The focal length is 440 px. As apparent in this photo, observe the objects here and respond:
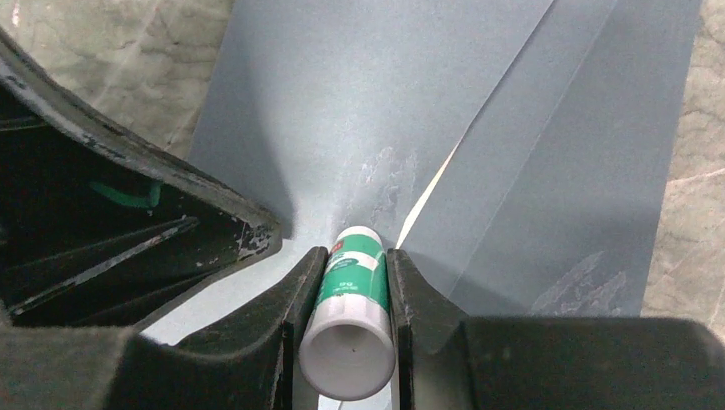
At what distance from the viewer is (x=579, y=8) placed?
133 millimetres

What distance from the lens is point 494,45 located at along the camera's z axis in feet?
0.46

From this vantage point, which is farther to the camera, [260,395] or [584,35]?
[584,35]

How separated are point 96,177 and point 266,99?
0.06 metres

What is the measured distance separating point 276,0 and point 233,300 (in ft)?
0.37

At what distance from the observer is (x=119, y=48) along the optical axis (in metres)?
0.15

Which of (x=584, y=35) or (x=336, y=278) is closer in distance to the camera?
(x=336, y=278)

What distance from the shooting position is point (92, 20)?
14.9 centimetres

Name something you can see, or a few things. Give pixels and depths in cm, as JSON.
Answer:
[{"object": "slate blue-grey paper envelope", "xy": [385, 85], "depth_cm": 14.6}, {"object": "letter", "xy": [431, 191], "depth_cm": 15.6}, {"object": "green label", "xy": [353, 277], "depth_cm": 11.0}]

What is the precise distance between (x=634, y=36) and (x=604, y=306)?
0.320 feet

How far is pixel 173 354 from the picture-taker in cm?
4.3

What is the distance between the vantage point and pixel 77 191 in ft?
0.34

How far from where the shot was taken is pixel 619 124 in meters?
0.14

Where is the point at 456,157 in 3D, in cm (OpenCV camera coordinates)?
(3.3, -1.7, 15.1)

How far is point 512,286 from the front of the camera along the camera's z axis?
0.538 feet

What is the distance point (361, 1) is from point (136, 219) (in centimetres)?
9.4

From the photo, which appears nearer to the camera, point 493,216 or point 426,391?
point 426,391

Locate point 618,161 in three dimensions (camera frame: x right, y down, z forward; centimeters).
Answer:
(8.9, -1.5, 14.6)
